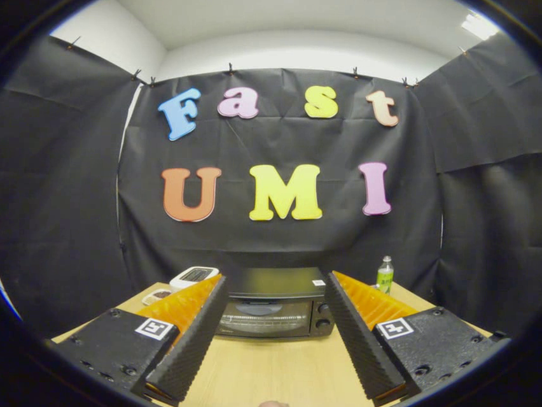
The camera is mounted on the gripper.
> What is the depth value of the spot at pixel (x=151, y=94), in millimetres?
Around 1086 millimetres
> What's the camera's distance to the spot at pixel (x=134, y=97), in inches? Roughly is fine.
Around 41 inches
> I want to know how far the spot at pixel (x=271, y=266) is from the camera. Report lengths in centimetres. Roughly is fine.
Around 96 centimetres
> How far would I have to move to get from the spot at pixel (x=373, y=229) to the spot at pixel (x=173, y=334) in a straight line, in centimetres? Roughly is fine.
Around 108 centimetres
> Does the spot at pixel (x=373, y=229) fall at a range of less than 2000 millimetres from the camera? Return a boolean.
True
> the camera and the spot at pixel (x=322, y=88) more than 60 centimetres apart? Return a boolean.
True
